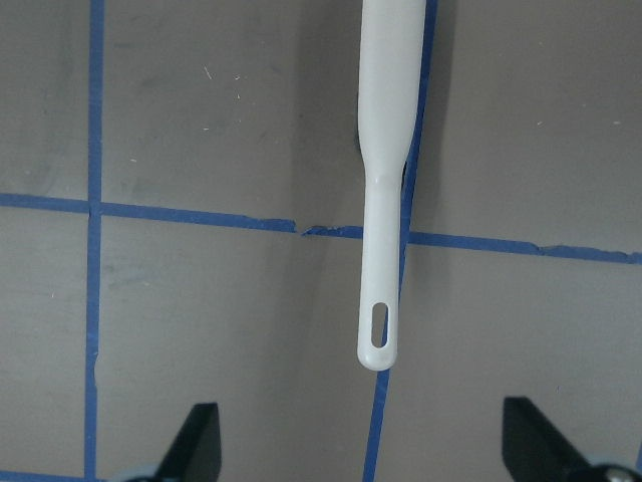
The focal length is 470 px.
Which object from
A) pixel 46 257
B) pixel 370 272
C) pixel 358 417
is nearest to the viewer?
pixel 370 272

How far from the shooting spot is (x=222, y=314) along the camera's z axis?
37.3 cm

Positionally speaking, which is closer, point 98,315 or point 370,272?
point 370,272

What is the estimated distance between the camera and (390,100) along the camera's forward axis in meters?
0.295

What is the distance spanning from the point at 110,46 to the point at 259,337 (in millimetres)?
244

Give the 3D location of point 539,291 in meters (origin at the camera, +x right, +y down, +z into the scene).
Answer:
(0.174, 0.039, 0.374)

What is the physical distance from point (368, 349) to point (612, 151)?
24.5 cm

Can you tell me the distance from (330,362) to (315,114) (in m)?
0.196

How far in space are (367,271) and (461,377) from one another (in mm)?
160

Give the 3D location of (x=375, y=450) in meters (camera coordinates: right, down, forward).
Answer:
(0.046, 0.178, 0.399)

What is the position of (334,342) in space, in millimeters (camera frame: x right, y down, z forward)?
(10, 82, 379)

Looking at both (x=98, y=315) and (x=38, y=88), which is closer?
(x=38, y=88)

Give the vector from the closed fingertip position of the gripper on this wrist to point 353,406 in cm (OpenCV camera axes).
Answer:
(1.4, 7.9, 23.0)

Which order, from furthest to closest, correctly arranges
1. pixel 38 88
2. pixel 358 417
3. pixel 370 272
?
pixel 358 417 → pixel 38 88 → pixel 370 272

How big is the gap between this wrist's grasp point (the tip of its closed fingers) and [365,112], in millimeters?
195

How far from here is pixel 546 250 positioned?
367 mm

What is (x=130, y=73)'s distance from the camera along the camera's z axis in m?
0.336

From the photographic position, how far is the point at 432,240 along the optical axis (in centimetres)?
36.4

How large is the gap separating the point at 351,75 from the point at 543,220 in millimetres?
185

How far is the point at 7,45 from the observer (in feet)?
1.086

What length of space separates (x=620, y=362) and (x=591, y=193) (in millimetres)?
146

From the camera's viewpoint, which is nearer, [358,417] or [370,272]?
[370,272]

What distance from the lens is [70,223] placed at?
0.356 metres

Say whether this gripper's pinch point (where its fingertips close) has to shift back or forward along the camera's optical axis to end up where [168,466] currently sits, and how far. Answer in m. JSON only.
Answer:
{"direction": "back", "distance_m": 0.050}

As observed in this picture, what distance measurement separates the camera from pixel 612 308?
0.378m

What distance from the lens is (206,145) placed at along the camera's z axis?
34.7cm

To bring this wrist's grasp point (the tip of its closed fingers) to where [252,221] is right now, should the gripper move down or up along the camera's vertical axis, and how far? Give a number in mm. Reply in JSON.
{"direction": "up", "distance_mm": 74}
